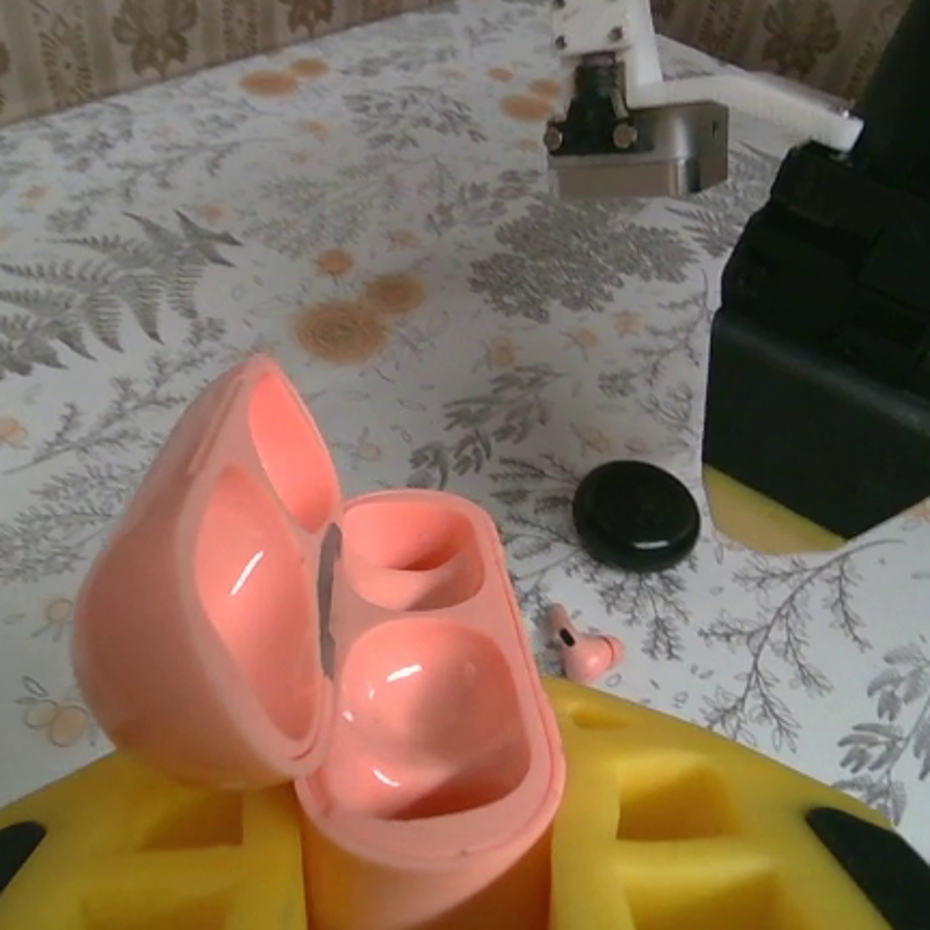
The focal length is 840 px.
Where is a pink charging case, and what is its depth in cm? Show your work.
Location: (278, 629)
Edge pixels: (145, 485), (547, 856)
Size in pixels = √((547 − 145)² + (856 − 485)²) = 547 px
Actual size ≈ 4.3 cm
Distance = focal length × actual size / size in pixels = 840 × 4.3 / 547 = 6.6 cm
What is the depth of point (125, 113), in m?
0.535
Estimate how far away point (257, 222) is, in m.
0.463
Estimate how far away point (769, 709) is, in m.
0.287
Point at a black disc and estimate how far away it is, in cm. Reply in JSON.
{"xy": [638, 519], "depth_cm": 31.5}
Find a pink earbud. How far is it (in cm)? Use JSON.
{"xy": [588, 655], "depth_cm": 28.0}
